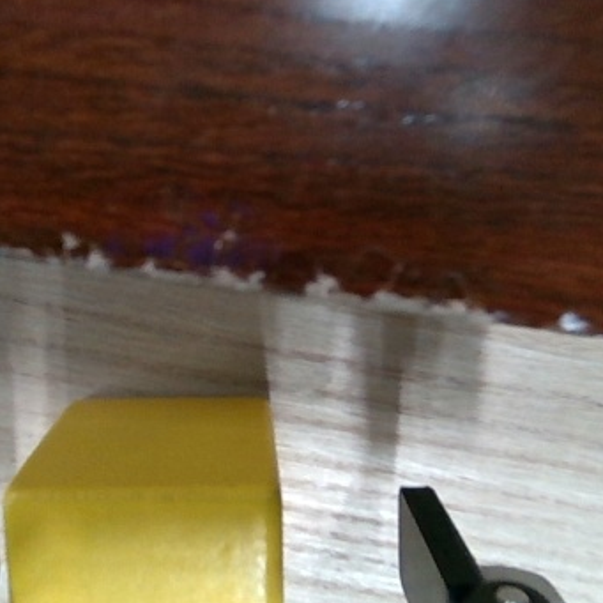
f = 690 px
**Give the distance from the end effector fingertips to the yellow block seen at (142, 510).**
Measured at the fingertips, my distance to the yellow block seen at (142, 510) is 1.9 in.

